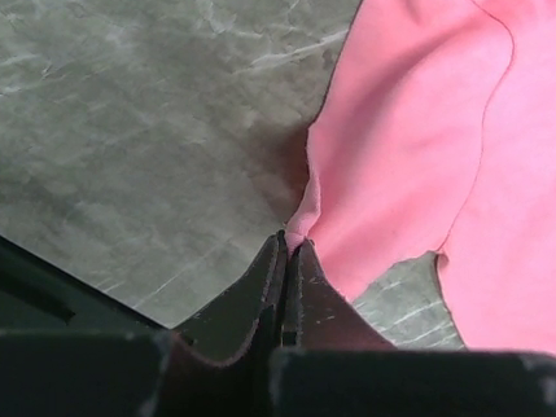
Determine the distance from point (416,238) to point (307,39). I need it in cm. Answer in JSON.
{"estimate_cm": 12.3}
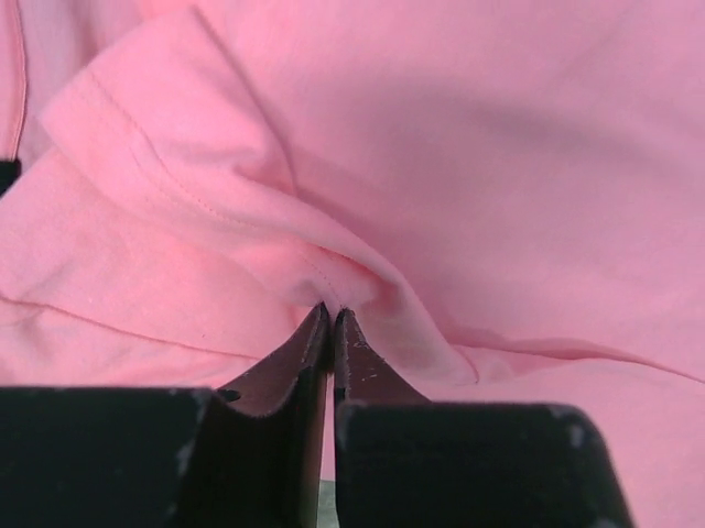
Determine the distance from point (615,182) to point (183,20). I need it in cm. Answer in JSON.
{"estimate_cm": 17.6}
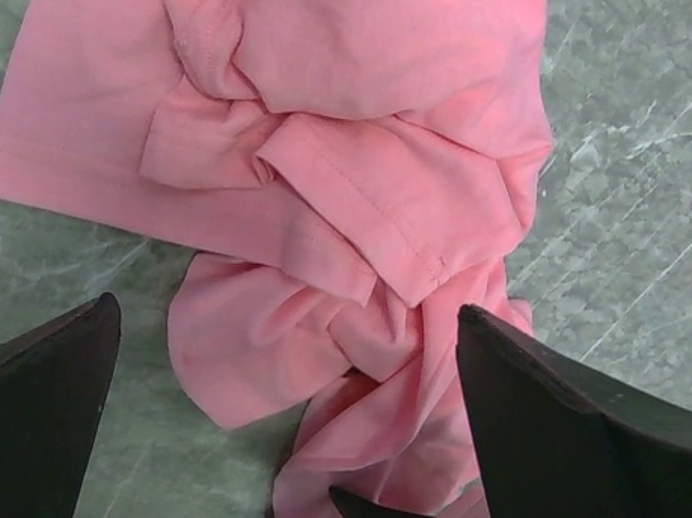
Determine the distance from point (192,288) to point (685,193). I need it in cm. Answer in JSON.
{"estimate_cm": 33.9}
